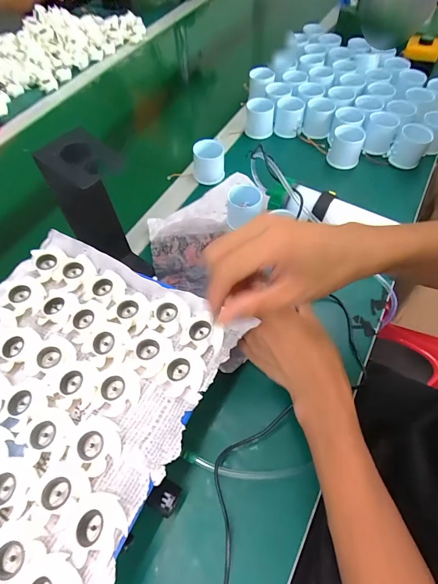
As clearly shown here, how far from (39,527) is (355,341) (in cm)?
37.1

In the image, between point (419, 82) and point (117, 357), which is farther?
point (419, 82)

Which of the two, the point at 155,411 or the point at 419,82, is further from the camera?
the point at 419,82

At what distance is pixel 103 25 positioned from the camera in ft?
3.064

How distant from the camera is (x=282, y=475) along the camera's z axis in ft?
1.078

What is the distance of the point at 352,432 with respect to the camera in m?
0.288

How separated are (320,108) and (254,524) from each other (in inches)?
25.27

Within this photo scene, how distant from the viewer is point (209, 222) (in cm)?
52.1

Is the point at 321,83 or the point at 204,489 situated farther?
the point at 321,83

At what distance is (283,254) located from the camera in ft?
0.708

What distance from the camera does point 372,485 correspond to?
10.69 inches

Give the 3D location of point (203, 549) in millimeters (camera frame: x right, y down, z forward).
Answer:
(-15, 242, 310)

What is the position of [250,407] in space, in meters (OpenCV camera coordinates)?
(0.037, 0.136, 0.387)

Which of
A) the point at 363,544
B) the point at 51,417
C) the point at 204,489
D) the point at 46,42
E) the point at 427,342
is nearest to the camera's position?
the point at 363,544

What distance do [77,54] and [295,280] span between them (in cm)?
97.6

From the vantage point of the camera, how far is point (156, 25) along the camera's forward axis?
3.726 ft

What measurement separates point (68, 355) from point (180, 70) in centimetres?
137.3

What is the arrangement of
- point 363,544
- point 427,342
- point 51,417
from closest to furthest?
point 363,544 → point 51,417 → point 427,342

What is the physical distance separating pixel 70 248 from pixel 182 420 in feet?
0.832

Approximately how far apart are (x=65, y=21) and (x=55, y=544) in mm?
1199

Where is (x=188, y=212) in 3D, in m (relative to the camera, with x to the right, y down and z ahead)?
(-0.050, -0.128, 0.531)

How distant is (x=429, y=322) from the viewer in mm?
671

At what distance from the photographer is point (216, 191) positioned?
56.1 cm
